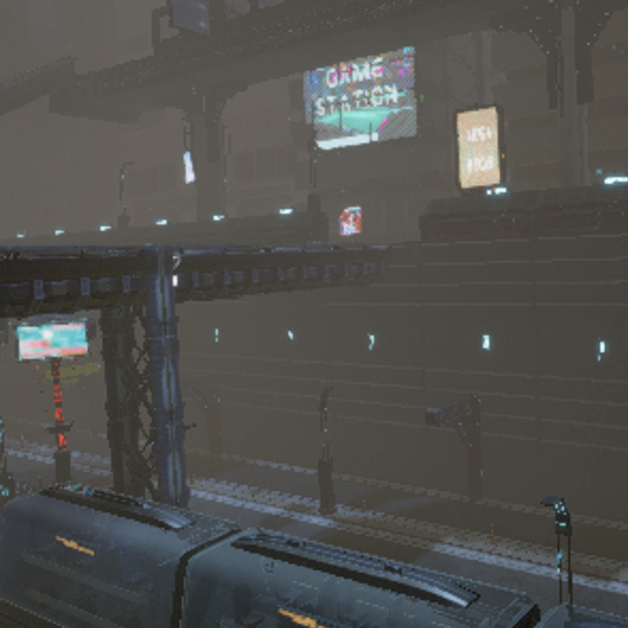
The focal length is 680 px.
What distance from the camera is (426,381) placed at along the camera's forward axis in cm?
3273

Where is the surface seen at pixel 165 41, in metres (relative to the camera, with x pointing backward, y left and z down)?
(-44.64, 8.69, -16.92)

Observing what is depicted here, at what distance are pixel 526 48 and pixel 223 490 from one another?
98.0 ft

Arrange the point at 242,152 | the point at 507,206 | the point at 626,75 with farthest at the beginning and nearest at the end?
the point at 242,152, the point at 626,75, the point at 507,206

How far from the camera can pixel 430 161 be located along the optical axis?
145 feet

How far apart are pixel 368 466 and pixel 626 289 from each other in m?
16.7

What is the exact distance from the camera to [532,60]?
126ft

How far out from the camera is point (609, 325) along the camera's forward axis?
26323mm

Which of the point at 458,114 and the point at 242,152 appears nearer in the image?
the point at 458,114

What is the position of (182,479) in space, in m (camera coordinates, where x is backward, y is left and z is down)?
(-25.22, 4.20, 5.65)

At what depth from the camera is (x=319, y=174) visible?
1988 inches

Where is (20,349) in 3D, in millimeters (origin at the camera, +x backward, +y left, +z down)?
(-30322, 11165, 1323)

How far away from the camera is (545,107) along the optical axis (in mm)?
37868

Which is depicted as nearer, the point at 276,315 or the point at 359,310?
the point at 359,310

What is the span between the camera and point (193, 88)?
47.9 meters

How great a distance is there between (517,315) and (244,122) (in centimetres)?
3961

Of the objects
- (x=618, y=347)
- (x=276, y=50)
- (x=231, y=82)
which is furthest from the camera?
(x=231, y=82)

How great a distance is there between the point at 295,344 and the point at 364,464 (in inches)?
298

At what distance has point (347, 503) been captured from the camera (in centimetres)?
3269

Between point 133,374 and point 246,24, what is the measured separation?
23.6 m

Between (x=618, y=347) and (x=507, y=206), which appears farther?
(x=507, y=206)

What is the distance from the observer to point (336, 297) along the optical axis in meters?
36.2

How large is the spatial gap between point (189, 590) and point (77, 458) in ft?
102
